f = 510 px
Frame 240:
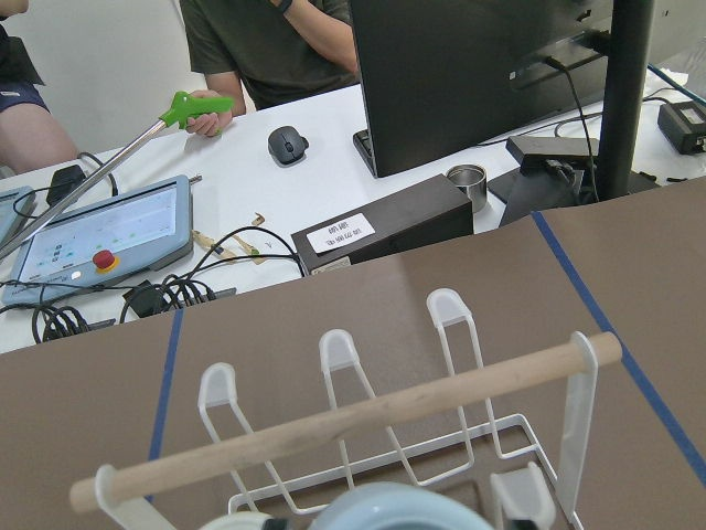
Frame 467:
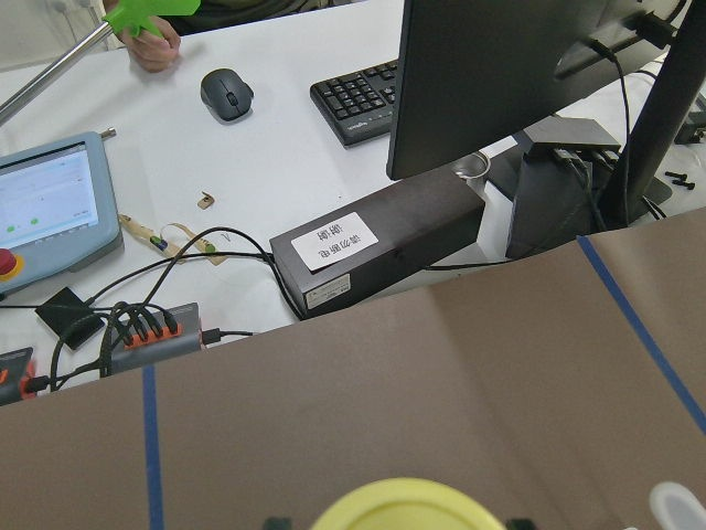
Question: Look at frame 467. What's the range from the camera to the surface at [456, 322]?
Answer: 43 cm

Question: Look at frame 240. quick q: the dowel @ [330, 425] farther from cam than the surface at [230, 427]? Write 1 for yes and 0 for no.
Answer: 0

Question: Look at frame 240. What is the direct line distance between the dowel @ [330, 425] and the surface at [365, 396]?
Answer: 22 cm

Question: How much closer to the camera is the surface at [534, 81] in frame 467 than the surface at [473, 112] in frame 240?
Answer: 12 cm

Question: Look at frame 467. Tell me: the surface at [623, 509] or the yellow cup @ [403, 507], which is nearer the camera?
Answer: the yellow cup @ [403, 507]

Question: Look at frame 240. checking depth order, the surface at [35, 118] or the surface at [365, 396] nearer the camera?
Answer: the surface at [365, 396]

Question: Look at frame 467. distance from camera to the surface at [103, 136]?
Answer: 75 cm

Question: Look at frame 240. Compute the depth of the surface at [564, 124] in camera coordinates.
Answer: 84 cm

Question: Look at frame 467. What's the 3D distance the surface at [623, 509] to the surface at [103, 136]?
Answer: 77 cm

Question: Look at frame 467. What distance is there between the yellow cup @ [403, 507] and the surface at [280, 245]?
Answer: 38 cm

